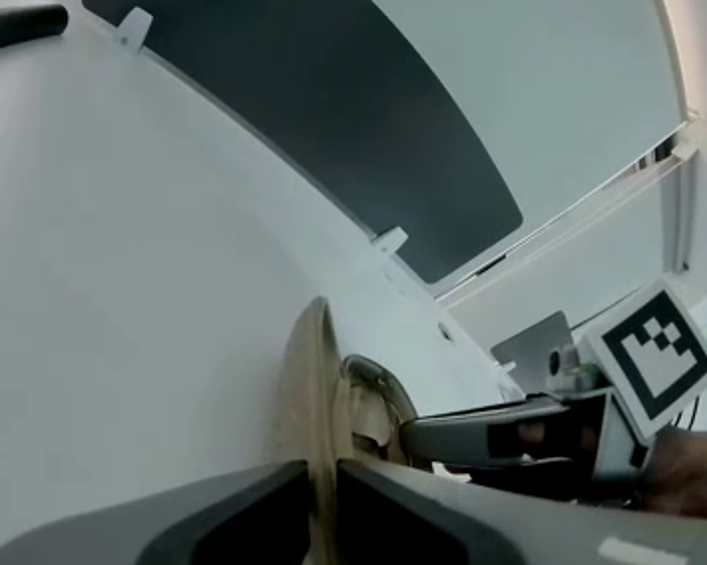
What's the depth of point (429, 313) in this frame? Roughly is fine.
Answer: 597 millimetres
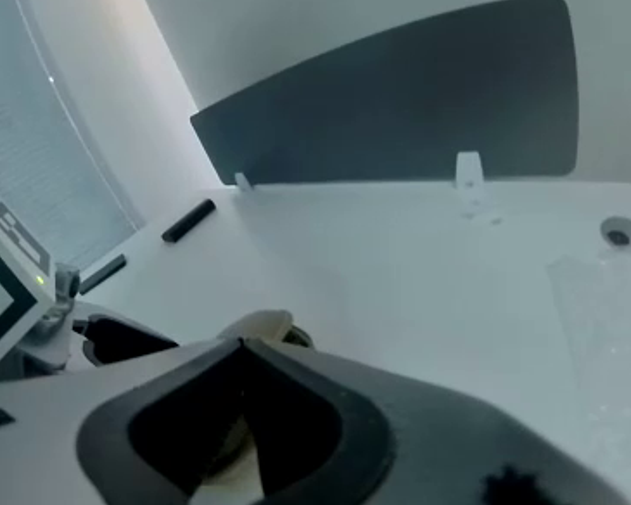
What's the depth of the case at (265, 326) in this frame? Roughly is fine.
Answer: 216 millimetres
